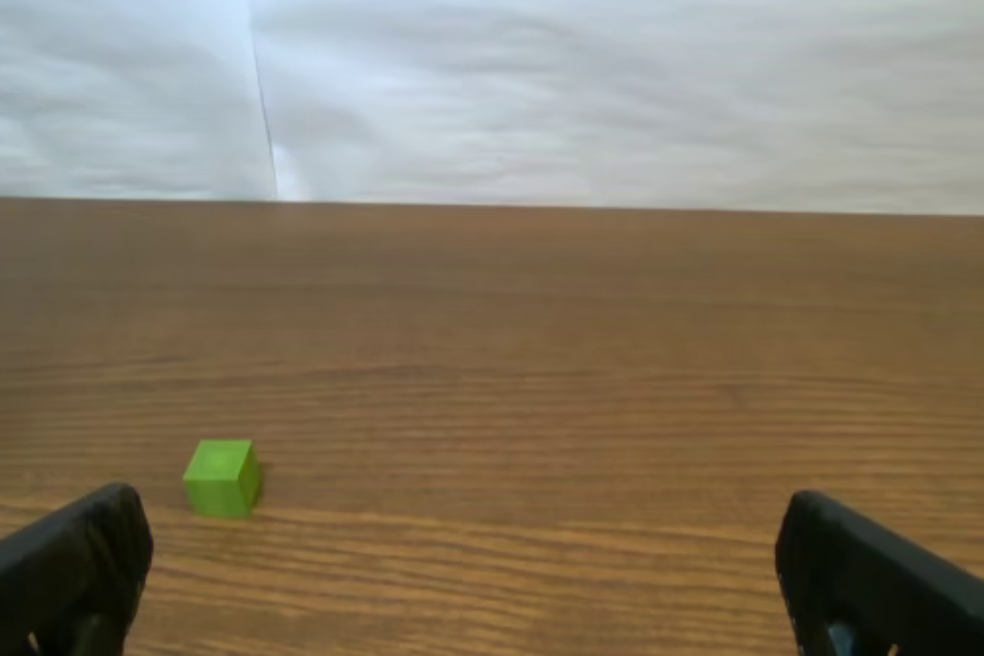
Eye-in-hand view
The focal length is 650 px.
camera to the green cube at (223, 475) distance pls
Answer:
12.1 inches
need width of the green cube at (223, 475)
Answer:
1.3 inches
